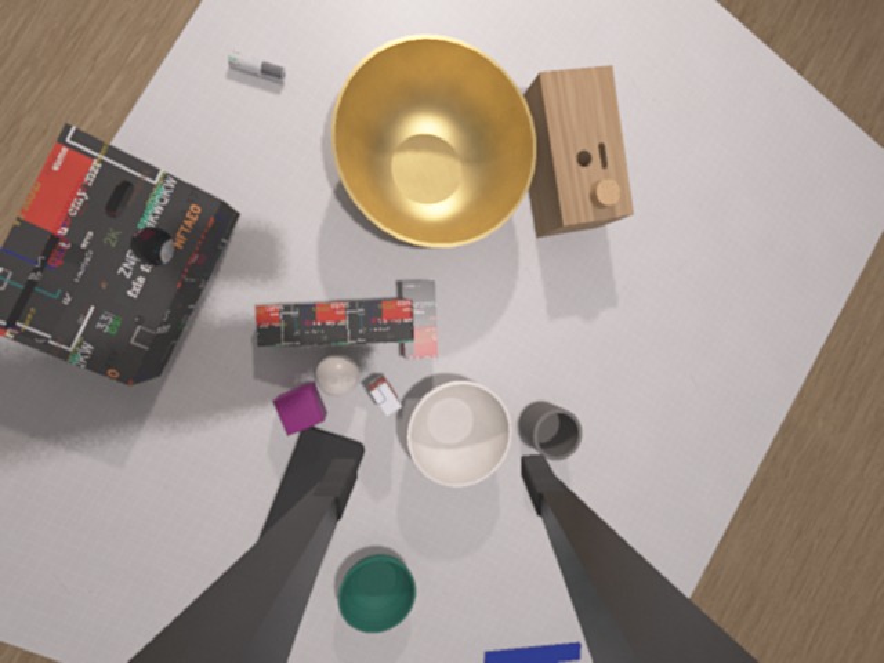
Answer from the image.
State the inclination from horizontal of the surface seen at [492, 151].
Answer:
48°
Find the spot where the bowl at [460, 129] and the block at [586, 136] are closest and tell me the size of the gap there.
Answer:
1.8cm
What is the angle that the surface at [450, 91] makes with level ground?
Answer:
52°
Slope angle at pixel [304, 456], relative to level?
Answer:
0°
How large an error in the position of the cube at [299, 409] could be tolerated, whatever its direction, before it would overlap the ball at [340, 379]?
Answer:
0.5cm
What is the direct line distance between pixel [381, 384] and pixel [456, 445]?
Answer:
12.6cm
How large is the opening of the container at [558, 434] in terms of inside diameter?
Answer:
4.7cm
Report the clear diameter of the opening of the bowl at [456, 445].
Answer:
10.0cm
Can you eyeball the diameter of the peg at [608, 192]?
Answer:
2.5cm
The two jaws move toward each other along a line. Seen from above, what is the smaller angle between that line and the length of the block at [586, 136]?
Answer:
80°
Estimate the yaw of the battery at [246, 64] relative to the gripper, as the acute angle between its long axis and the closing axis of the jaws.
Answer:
14°
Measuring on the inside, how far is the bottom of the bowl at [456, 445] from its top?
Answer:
5.1cm
